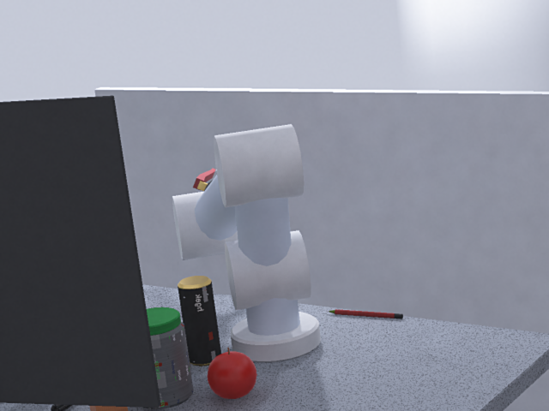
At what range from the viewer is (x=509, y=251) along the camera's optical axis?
8.050ft

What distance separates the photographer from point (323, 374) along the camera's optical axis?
1.991m

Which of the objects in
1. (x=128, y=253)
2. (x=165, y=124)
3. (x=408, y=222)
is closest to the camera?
(x=128, y=253)

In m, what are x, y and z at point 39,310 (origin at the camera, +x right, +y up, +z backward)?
(-0.285, -0.127, -1.619)

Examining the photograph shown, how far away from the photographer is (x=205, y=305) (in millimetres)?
2054

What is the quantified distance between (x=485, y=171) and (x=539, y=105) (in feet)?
0.552

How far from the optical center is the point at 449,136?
245.6cm

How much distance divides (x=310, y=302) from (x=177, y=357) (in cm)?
85.7

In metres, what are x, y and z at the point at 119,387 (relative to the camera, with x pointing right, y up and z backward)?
(-0.187, -0.220, -1.614)

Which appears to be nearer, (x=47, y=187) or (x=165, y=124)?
(x=47, y=187)

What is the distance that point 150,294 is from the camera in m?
2.449

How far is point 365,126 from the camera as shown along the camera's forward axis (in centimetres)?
255.6

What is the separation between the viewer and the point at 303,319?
2127 mm

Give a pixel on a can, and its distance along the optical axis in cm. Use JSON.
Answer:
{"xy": [199, 319], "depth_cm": 205.6}

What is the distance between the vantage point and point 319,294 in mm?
2737

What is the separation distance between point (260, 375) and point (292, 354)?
70 mm

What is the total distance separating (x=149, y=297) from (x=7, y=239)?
0.846 meters

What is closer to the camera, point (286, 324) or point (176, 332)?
point (176, 332)
